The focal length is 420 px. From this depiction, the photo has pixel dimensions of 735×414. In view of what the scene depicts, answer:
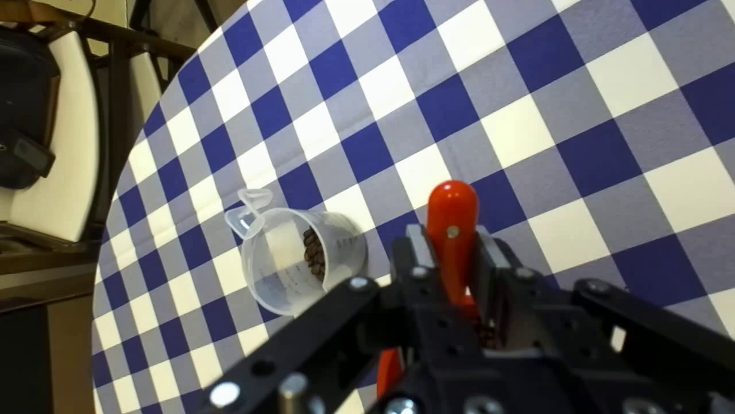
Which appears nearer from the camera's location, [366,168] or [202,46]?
[366,168]

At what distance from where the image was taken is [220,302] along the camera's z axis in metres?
0.471

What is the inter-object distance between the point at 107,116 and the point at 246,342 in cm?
78.6

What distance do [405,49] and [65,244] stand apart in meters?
0.819

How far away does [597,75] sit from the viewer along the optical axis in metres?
0.298

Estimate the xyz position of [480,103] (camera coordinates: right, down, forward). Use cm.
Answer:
(9.0, -8.2, 33.4)

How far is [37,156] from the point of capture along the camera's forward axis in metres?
0.935

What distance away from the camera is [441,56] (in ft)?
1.138

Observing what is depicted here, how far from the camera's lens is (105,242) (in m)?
0.559

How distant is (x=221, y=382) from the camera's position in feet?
0.278

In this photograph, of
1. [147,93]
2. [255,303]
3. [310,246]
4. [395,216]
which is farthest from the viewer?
[147,93]

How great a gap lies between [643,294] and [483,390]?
0.275 meters

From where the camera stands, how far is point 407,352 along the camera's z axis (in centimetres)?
12.3

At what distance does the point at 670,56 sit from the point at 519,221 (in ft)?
0.479

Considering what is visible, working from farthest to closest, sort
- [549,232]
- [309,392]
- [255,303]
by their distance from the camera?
[255,303] → [549,232] → [309,392]

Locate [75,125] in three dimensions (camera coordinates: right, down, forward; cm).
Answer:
(-61.6, -17.2, 89.2)

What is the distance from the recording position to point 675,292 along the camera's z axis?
0.281 metres

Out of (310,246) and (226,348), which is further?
(226,348)

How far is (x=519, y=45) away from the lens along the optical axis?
0.319 meters

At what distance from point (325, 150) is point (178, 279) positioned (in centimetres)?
25.0

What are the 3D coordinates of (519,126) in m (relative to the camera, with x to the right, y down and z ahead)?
(0.117, -0.062, 0.321)

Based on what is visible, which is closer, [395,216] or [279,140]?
[395,216]

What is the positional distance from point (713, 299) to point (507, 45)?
22.4cm
